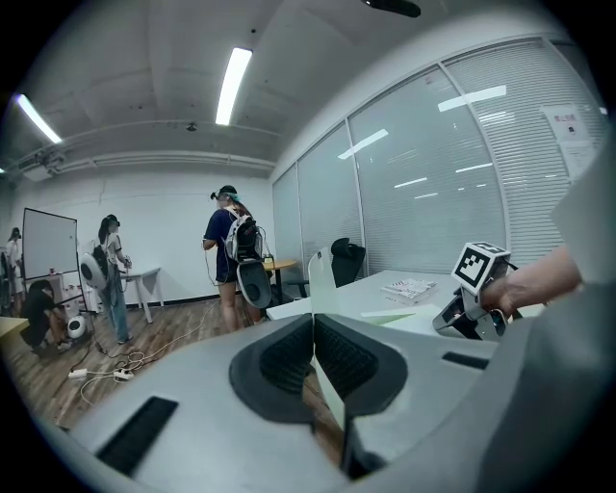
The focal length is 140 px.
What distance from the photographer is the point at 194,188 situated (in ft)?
7.594

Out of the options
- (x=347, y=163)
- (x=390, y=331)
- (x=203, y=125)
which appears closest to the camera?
(x=390, y=331)

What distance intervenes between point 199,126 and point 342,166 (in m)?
2.854

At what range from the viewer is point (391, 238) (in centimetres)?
108.8

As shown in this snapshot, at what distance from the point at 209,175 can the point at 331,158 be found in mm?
2496

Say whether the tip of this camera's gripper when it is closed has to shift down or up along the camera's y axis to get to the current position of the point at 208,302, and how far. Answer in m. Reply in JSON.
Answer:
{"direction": "down", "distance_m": 1.050}

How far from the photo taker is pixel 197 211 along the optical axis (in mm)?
2360

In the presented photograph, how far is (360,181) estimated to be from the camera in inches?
50.60

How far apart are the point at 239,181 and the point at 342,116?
237.2 centimetres

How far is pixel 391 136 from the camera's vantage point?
0.964m

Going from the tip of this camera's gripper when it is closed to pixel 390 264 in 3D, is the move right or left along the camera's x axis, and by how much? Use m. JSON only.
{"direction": "right", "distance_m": 0.656}

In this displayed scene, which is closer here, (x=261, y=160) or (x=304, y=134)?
(x=304, y=134)

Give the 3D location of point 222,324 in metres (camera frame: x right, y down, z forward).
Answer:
(-1.135, 1.058, 1.582)

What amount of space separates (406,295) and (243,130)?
138.34 inches

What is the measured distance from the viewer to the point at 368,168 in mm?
1199

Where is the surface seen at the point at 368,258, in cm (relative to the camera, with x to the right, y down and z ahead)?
(53.5, 13.6, 128.1)

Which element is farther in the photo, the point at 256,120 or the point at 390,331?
the point at 256,120

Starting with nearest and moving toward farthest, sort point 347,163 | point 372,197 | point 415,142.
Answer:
point 415,142 → point 372,197 → point 347,163

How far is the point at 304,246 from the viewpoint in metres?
2.129

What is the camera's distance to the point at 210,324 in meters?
1.576

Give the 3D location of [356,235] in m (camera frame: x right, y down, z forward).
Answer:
(0.452, -0.082, 1.370)

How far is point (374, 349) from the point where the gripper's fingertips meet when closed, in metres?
0.054

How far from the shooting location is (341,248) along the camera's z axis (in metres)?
1.252

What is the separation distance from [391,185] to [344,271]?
0.823 metres

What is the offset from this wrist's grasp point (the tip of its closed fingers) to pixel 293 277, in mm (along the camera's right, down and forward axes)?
(-304, 540, 2373)

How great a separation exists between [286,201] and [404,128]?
2.054 m

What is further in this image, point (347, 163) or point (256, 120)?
point (256, 120)
